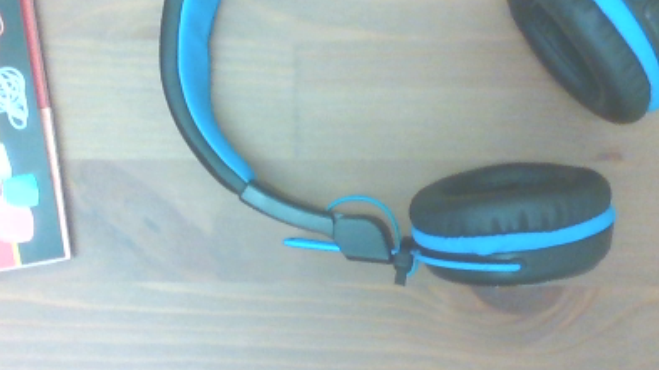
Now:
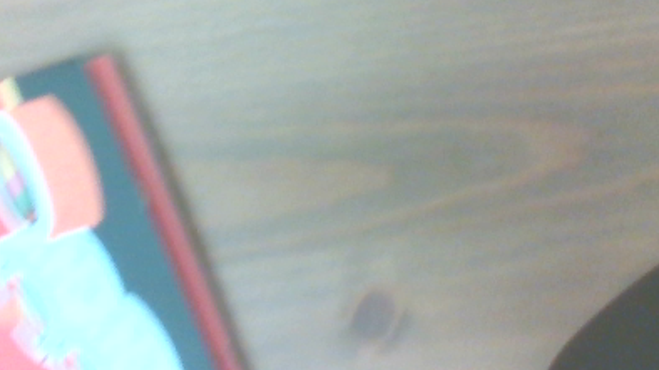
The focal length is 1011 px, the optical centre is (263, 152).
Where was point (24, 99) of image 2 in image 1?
out of view
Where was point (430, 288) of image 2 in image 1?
out of view
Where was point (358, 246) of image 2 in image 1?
out of view
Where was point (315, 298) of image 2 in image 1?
out of view
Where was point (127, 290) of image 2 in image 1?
out of view
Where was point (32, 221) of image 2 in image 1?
out of view
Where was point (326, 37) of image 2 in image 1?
out of view
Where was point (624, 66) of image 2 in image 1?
out of view
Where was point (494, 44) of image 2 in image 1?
out of view
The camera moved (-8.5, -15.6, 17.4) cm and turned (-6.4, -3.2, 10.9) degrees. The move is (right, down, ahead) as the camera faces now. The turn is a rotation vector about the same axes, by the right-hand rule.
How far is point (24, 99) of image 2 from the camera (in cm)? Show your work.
Same point in image 1: out of view, so can't triangulate
Depth by eye ~ 24.0 cm
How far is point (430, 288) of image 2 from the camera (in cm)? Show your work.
Same point in image 1: out of view, so can't triangulate
Depth by eye ~ 24.3 cm
